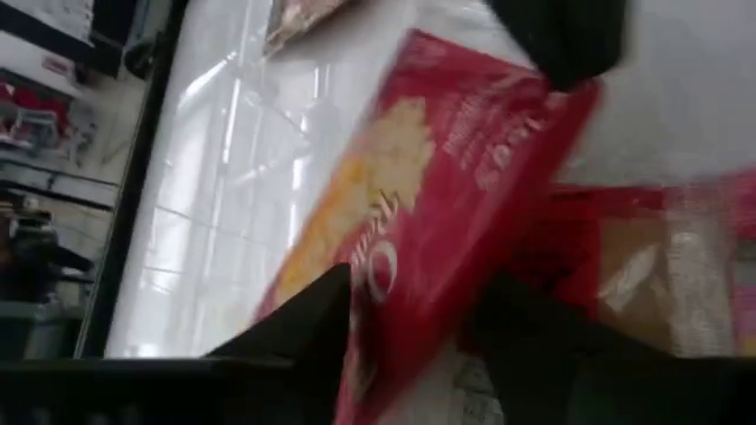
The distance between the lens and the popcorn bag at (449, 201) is 8.5 cm.
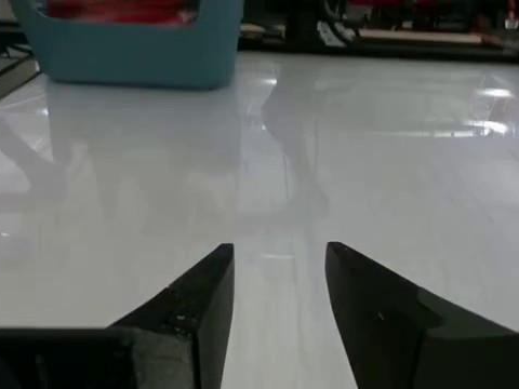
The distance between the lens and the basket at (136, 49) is 37.7 cm.
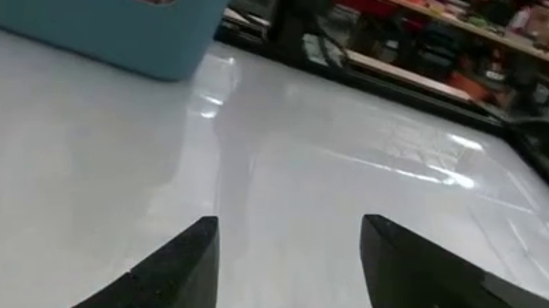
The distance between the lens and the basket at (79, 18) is 38.2 cm.
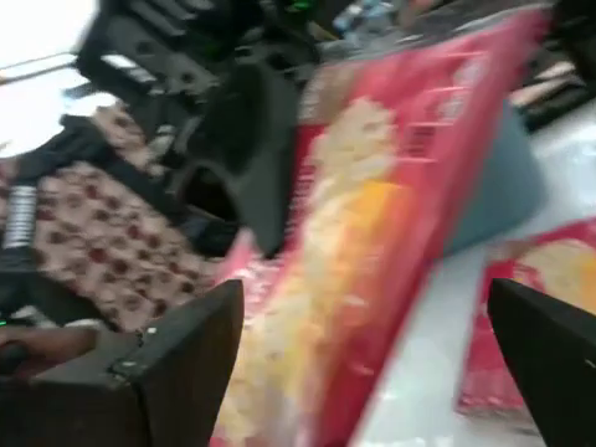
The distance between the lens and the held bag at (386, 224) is 11.5 cm.
